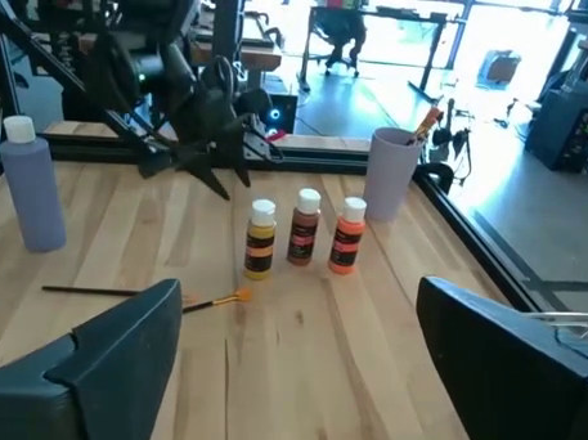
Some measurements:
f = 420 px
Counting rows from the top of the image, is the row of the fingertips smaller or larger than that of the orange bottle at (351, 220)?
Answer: Larger
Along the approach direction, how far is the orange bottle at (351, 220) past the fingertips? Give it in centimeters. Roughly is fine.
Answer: 38 cm
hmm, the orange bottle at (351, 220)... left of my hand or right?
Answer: Right
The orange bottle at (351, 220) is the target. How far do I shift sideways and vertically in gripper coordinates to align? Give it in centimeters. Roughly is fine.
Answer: Right: 9 cm and down: 11 cm
